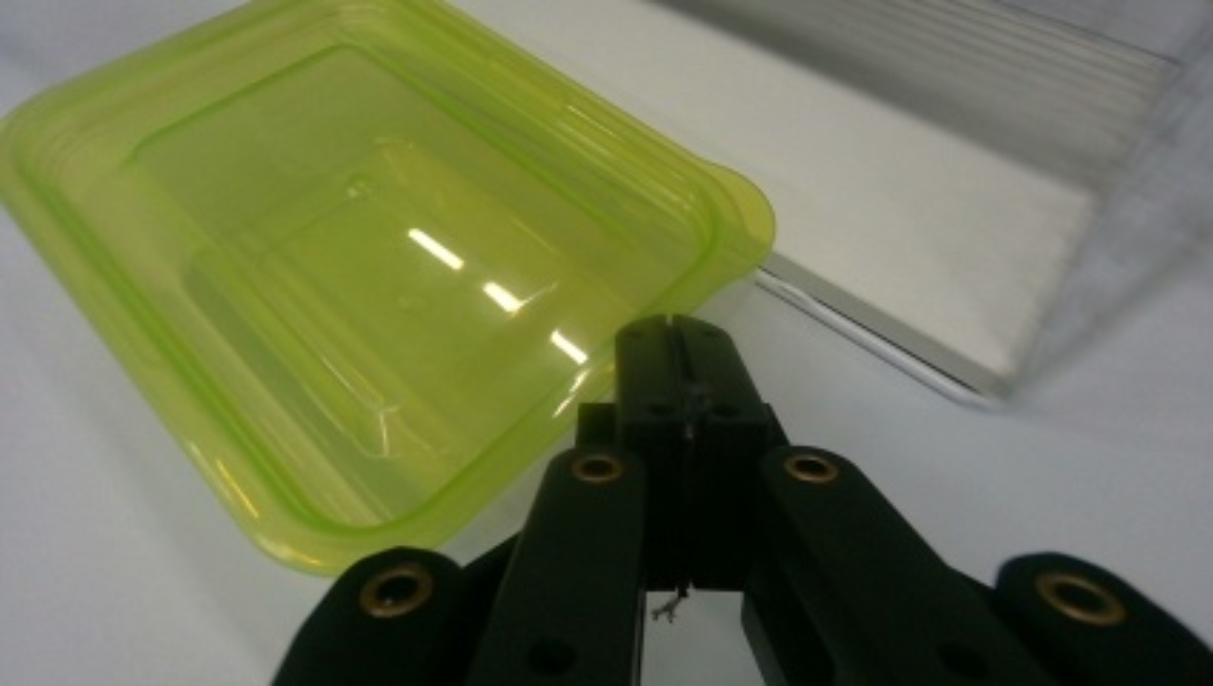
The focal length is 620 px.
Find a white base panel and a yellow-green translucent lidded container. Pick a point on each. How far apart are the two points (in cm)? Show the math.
White base panel: pixel (919, 215), depth ~ 17.7 cm
Yellow-green translucent lidded container: pixel (356, 258), depth ~ 18.3 cm
Difference in the image plane ~ 16.4 cm
Depth difference = 18.3 - 17.7 = 0.6 cm
Straight-line distance = sqrt(difference in the image plane**2 + depth difference**2) = sqrt(16.4**2 + 0.6**2) = 16.4 cm
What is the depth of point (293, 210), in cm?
19.3
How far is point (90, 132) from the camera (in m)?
0.21
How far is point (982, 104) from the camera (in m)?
0.20
